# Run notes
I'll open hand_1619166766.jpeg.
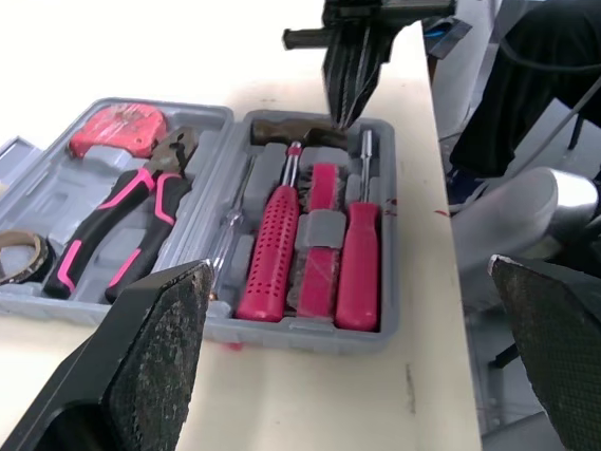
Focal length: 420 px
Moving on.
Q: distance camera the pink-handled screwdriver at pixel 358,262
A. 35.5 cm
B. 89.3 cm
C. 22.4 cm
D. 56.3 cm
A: C
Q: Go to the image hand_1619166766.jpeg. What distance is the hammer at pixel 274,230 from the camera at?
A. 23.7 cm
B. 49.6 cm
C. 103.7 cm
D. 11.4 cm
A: A
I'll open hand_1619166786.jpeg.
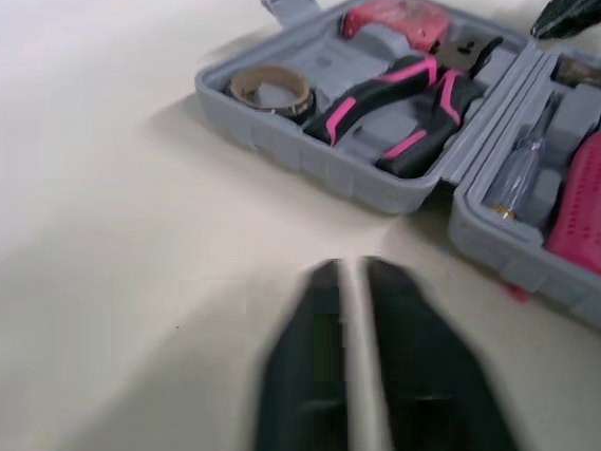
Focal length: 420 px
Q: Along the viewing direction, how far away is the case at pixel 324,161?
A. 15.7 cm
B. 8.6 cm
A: A
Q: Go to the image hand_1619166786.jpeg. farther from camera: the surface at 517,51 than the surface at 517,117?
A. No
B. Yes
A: B
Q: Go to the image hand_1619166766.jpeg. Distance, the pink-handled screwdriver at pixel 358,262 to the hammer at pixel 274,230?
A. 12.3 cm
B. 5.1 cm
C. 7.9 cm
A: B
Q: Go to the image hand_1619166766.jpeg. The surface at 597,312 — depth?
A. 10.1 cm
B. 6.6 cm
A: B
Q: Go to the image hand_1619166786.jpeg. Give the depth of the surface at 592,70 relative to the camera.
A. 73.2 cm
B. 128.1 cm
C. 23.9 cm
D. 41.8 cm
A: C
